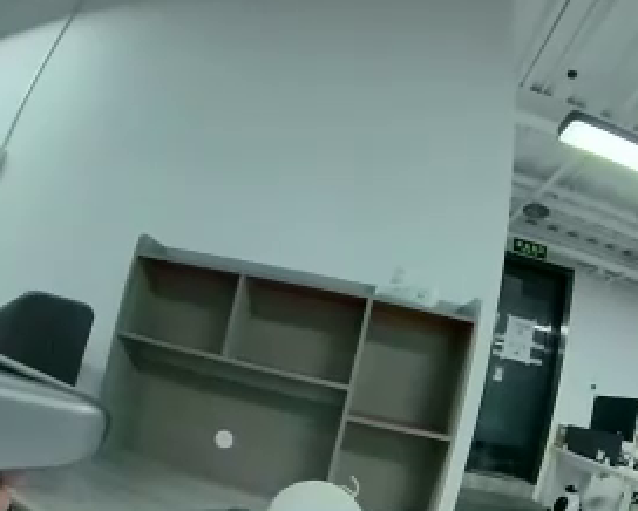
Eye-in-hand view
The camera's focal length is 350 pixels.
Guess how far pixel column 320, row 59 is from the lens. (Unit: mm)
~1185 millimeters
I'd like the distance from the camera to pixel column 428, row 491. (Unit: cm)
~70.4 centimeters
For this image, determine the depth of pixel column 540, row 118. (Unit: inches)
~74.3 inches
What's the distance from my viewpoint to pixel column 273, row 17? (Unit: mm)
~1278 millimeters
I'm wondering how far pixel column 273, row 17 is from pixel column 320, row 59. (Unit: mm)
~309 millimeters
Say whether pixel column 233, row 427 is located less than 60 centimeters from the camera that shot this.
no
